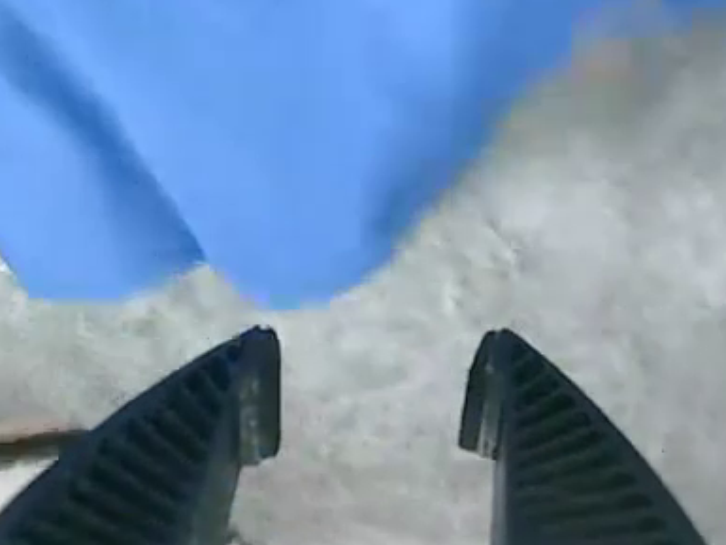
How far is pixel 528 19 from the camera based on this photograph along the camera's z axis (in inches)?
5.59

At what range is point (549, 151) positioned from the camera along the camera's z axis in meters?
0.16

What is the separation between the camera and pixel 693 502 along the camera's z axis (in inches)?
8.73

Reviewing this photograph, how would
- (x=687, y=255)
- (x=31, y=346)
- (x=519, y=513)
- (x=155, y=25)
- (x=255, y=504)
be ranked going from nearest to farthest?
(x=519, y=513), (x=155, y=25), (x=687, y=255), (x=31, y=346), (x=255, y=504)

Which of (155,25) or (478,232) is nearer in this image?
(155,25)

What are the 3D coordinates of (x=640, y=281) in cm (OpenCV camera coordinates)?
(5.7, 0.2, 17.7)

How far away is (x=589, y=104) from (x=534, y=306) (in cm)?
4.9

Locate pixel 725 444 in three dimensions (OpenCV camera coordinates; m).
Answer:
(0.086, 0.040, 0.207)

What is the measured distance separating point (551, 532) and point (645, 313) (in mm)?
102

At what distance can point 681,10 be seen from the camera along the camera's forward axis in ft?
0.46

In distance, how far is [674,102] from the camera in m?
0.15

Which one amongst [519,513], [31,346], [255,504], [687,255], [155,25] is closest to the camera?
[519,513]

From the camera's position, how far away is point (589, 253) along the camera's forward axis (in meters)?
0.17

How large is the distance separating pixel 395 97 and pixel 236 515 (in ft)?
0.46

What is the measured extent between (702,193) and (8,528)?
0.13m

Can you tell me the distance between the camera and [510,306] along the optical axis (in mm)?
185

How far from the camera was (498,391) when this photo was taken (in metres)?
0.12

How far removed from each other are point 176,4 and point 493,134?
2.44 inches

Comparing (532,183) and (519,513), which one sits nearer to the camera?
(519,513)

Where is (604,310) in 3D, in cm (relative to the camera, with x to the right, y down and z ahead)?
(5.1, 0.8, 18.3)

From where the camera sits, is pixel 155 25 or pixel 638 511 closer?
pixel 638 511

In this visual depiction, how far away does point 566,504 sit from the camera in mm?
95
